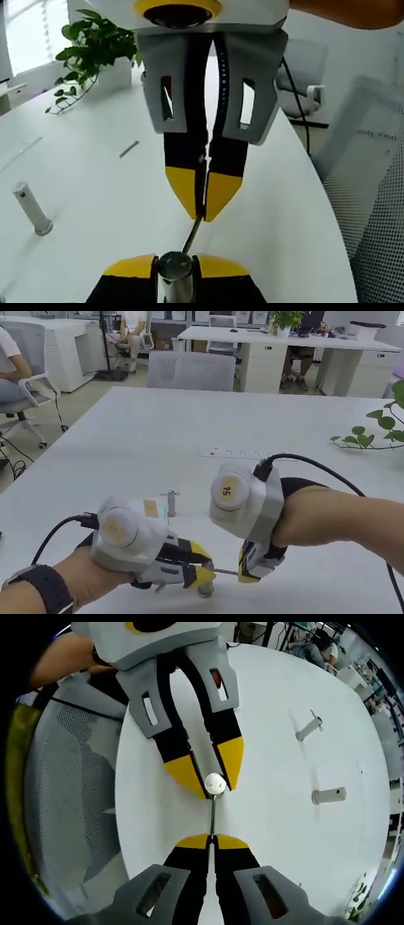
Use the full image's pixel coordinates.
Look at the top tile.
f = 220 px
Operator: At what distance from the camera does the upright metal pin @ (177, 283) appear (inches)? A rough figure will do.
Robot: 4 in
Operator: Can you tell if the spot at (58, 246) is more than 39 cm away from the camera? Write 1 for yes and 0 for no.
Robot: 0
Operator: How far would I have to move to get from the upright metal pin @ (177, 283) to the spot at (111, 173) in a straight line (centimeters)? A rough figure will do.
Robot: 22 cm
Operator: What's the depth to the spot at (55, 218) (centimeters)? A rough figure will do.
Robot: 20 cm
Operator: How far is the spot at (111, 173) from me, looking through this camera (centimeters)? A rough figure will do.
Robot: 29 cm
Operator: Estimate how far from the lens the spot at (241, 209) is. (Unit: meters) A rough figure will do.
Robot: 0.23 m
